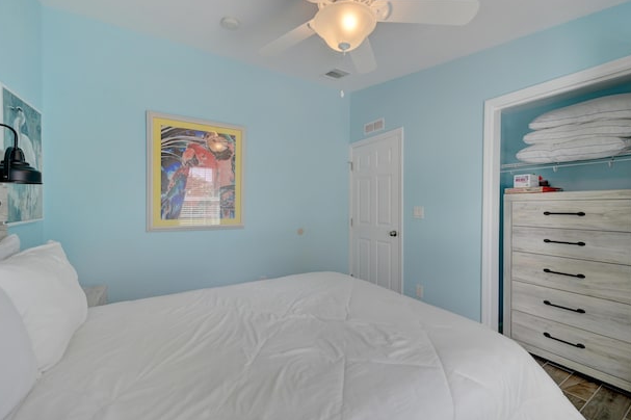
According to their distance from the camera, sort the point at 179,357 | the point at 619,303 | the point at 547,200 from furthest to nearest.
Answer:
the point at 547,200, the point at 619,303, the point at 179,357

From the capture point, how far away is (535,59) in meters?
2.29

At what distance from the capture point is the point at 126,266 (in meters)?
2.54

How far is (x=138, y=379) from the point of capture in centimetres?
95

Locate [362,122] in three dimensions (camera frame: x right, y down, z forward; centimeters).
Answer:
(56, -105, 367)

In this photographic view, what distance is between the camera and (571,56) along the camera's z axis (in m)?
2.13

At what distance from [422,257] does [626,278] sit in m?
1.43

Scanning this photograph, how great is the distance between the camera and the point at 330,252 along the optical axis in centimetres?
370

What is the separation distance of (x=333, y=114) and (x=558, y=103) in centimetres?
218

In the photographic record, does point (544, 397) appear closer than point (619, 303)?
Yes

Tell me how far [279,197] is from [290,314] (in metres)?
1.95

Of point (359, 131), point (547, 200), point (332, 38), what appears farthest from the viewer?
point (359, 131)

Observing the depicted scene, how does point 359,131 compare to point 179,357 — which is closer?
point 179,357

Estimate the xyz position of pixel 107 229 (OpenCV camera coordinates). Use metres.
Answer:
(-1.65, 0.15, 2.47)

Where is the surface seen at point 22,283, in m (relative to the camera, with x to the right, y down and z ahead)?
(-0.93, 0.23, 0.99)

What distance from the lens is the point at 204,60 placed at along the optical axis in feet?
9.28

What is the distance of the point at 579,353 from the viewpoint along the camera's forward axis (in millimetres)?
2132

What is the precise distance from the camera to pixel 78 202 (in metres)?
2.36

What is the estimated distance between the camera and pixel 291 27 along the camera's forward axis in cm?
238

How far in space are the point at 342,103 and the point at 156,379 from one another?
3465 mm

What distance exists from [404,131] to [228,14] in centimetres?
192

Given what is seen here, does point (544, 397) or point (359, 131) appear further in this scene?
point (359, 131)

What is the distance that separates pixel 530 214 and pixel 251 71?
2.83 metres
